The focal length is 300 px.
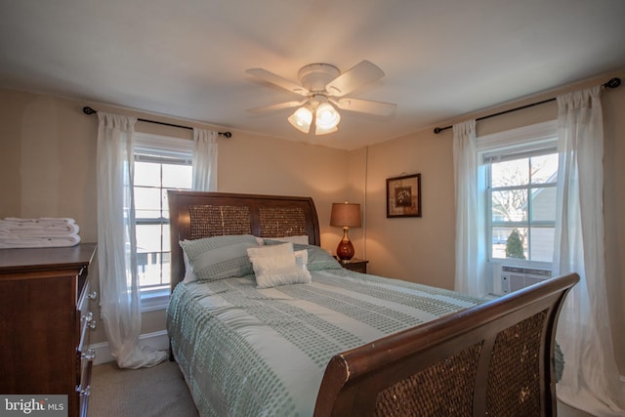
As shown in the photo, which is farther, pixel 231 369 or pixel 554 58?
pixel 554 58

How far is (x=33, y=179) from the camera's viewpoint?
2.41 metres

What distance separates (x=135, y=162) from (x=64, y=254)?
5.27 feet

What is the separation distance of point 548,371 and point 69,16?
292 cm

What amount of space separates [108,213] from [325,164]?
2.57 metres

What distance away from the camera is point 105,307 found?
256cm

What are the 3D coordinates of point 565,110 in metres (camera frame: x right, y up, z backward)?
(1.91, 0.74, -2.25)

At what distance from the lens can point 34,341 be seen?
1.12m

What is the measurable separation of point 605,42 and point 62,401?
10.6ft

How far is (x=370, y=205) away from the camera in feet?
13.1

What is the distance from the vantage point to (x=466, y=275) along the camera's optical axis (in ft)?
9.20

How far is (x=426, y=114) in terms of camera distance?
2.92 m

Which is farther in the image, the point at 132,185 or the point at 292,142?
the point at 292,142

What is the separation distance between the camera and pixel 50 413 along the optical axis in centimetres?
116

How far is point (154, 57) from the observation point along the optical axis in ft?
6.19

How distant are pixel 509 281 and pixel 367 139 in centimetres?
219

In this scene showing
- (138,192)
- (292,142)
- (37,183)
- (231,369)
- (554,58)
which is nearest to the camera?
(231,369)

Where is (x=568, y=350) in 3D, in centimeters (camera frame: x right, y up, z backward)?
(186, -103, -216)

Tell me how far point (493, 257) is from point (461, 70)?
1766 millimetres

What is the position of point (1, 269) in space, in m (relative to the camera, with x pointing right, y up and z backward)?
(-1.11, -0.22, -1.06)

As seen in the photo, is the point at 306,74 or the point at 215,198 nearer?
the point at 306,74

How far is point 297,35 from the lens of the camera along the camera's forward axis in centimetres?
164

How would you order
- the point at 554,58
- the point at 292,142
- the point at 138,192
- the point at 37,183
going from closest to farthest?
the point at 554,58 → the point at 37,183 → the point at 138,192 → the point at 292,142
